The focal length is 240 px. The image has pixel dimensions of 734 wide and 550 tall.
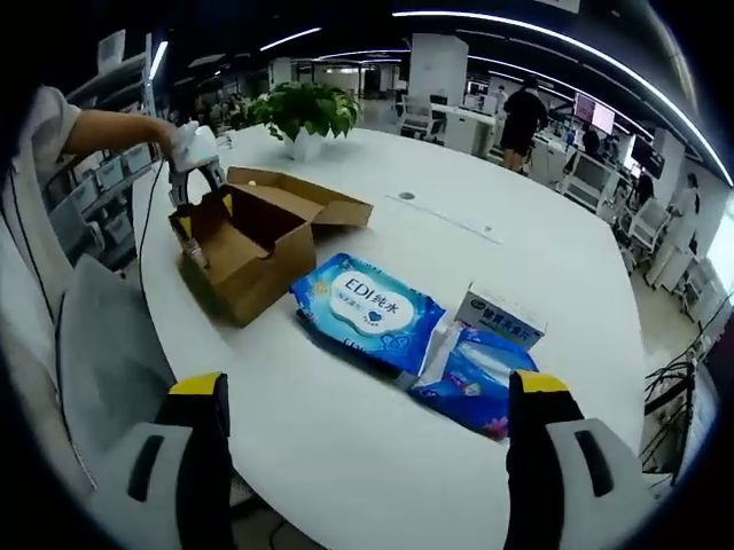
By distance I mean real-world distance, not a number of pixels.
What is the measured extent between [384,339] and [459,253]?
0.807 feet

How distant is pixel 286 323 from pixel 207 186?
0.679 m

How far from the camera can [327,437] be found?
207 mm

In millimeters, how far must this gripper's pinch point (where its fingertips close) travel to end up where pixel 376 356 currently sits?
123

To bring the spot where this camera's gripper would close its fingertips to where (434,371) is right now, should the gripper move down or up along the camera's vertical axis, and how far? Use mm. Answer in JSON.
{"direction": "down", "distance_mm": 52}

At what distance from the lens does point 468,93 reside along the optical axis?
4.056m

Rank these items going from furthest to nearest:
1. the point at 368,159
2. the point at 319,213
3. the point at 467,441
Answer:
the point at 368,159 → the point at 319,213 → the point at 467,441

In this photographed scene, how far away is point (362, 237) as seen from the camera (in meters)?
0.449

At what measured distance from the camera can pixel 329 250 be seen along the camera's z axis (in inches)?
16.49

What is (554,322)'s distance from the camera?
1.004 feet

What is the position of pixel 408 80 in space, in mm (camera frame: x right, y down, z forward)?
(937, -4375, 4242)

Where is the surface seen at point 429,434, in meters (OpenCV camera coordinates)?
(0.065, 0.176, 0.208)

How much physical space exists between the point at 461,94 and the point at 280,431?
19.621ft

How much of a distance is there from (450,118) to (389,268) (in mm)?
3091

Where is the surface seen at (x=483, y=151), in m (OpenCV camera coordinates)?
(1.568, -1.617, 2.733)

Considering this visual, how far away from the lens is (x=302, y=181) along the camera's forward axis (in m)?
0.526

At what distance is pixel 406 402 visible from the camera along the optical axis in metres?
0.237

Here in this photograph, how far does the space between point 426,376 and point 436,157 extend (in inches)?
32.85

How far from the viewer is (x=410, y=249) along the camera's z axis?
1.397ft

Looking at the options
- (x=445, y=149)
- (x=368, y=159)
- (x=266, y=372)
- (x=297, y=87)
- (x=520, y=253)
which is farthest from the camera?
(x=445, y=149)

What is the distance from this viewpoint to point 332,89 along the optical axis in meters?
0.625

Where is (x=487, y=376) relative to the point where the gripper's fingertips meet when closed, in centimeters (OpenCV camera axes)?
(10.7, 5.0, 7.3)

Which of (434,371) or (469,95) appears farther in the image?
(469,95)

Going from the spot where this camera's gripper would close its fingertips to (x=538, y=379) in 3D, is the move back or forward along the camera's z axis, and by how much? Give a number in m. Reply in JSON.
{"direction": "back", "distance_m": 0.047}

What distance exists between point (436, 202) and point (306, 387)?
19.54 inches

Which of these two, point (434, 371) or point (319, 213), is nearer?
point (434, 371)

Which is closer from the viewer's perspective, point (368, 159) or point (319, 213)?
point (319, 213)
